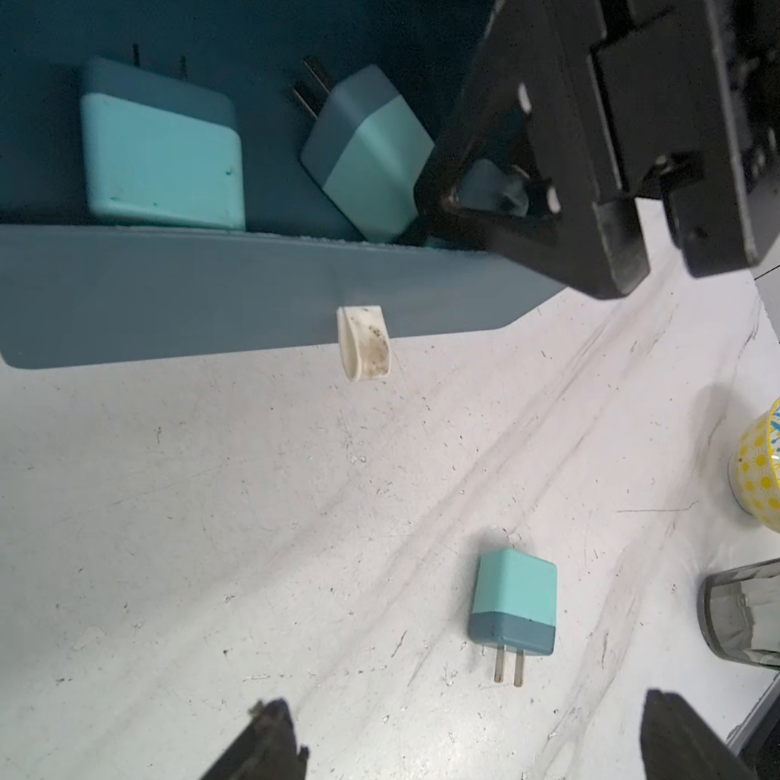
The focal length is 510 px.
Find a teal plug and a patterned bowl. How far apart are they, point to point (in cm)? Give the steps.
Teal plug: pixel (515, 600), depth ≈ 26.5 cm
Patterned bowl: pixel (778, 490), depth ≈ 39.9 cm
Difference in the image plane ≈ 22.2 cm
Depth difference = 39.9 − 26.5 = 13.4 cm
Distance = √(difference in the image plane² + depth difference²) = √(22.2² + 13.4²) = 25.9 cm
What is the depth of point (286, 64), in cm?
19.9
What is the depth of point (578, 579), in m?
0.33
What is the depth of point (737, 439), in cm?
48.6
